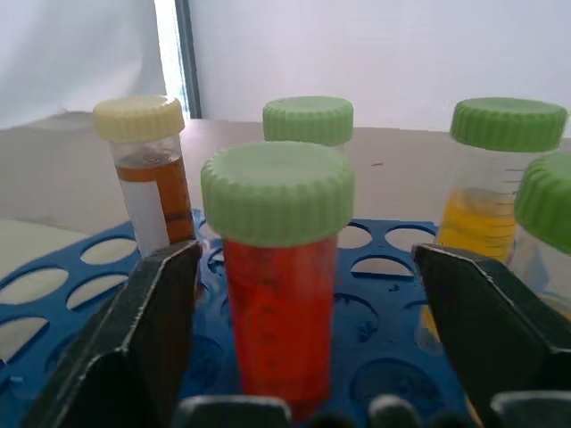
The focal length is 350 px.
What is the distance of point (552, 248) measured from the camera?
0.072 meters

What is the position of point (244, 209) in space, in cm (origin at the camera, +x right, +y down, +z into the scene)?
(-0.8, -0.1, 7.5)

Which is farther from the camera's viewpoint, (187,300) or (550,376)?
(187,300)

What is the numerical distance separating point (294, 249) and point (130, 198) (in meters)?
0.106

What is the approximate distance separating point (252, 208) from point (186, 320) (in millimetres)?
32

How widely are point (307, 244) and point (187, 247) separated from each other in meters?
0.030

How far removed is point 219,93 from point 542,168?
35.98 inches

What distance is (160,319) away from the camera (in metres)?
0.067

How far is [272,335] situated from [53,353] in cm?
9.3

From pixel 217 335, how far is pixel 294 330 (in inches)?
2.00

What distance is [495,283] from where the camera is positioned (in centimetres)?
6.9

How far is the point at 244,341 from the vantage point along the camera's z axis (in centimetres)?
9.9

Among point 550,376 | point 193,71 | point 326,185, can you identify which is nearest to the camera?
point 550,376

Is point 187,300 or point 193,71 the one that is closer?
point 187,300

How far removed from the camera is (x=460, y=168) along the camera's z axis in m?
0.133

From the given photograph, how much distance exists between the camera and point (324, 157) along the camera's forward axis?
0.089 meters

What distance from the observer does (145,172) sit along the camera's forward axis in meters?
0.149

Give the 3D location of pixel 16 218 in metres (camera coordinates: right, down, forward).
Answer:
(-0.241, 0.004, 0.317)

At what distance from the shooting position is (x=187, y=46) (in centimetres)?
87.8

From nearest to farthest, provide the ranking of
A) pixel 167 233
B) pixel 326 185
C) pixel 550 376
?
1. pixel 550 376
2. pixel 326 185
3. pixel 167 233

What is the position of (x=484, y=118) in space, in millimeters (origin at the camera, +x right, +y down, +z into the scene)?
(69, -32, 118)

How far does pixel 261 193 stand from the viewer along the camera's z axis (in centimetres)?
7.4

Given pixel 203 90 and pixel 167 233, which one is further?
pixel 203 90
